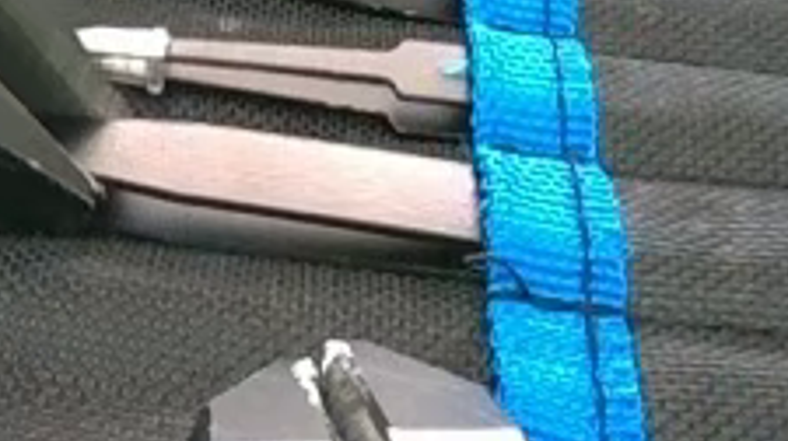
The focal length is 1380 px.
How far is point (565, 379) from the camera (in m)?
0.115
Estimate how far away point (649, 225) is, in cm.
12.5
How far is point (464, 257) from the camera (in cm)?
12.2
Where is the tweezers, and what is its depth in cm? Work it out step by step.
Location: (408, 85)
Opposite edges: (105, 74), (469, 89)
Apparent size = √((469 − 105)² + (89 − 74)²) = 364 px
True size ≈ 3.6 cm
Depth = focal length × true size / apparent size = 1380 × 3.6 / 364 = 13.6 cm
